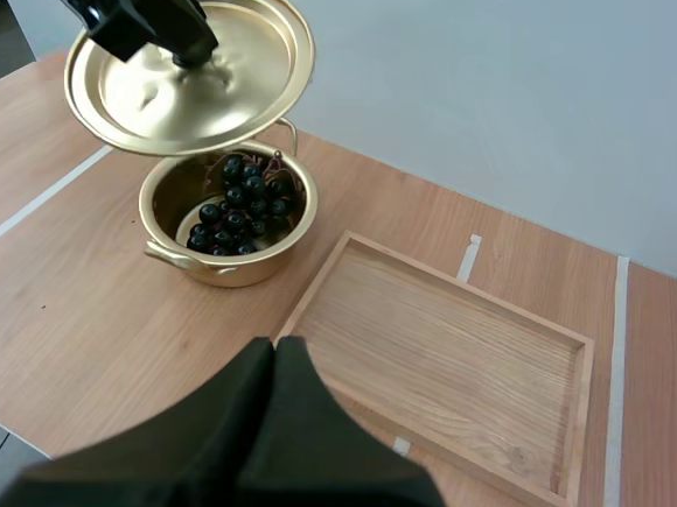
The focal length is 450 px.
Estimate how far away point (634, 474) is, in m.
0.37
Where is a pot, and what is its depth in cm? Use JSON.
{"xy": [174, 194], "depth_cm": 46.1}
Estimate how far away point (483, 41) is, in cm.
42.7
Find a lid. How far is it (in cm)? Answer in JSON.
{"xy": [147, 106], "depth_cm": 30.2}
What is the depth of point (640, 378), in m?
0.42
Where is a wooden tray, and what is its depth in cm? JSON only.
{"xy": [456, 370], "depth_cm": 40.4}
